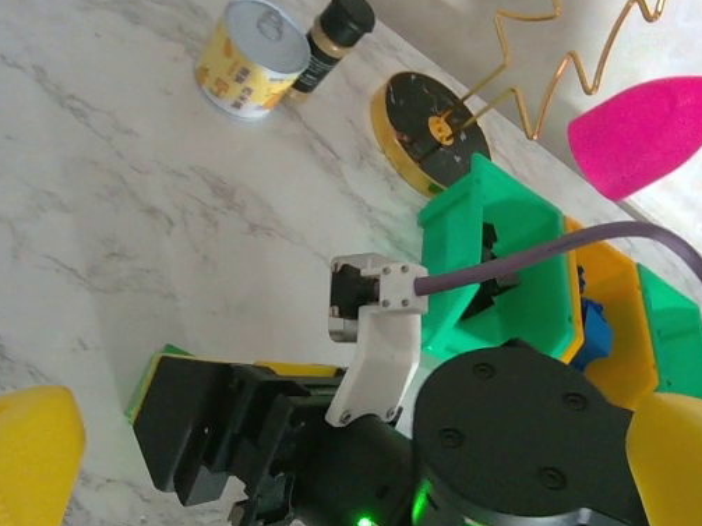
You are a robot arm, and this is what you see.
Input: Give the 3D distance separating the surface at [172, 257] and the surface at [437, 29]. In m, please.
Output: 0.463 metres.
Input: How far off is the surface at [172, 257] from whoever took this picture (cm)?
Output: 36.7 centimetres.
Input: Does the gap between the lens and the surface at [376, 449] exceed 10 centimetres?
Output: Yes.
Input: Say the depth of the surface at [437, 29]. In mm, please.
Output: 658 millimetres.
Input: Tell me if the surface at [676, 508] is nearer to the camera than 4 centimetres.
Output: No.
